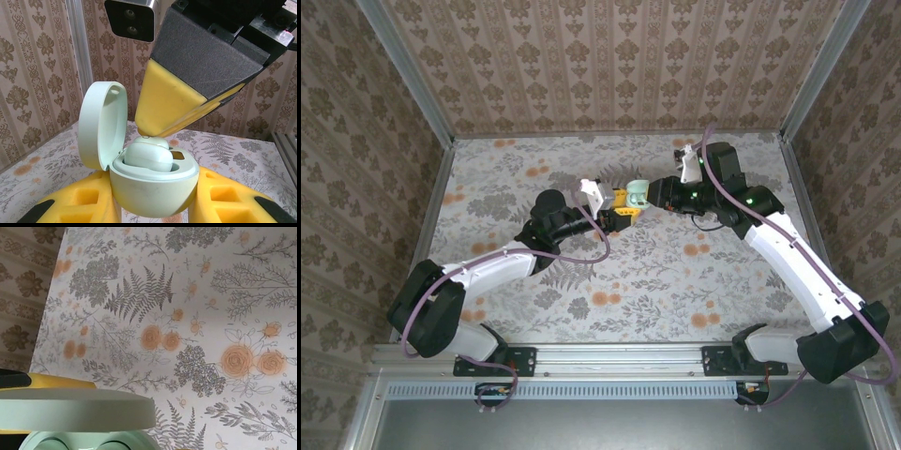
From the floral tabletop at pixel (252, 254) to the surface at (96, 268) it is 32.5 cm.
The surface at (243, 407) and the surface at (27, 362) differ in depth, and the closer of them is the surface at (243, 407).
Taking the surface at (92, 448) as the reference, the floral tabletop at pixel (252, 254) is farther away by 29.3 cm.
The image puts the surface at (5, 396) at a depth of 8.3 cm.
